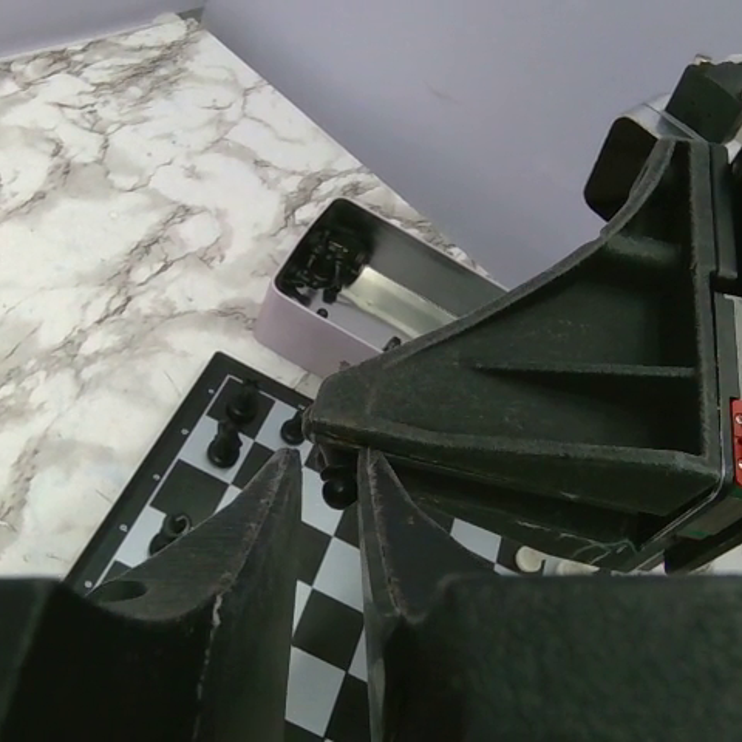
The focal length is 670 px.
hmm, the board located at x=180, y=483... left of my hand or right? Tell me briefly.
Left!
I need the approach-axis distance from the fingertips to the board. Report lengths in centimeters. Tell me briefly.
10.6 centimeters or so.
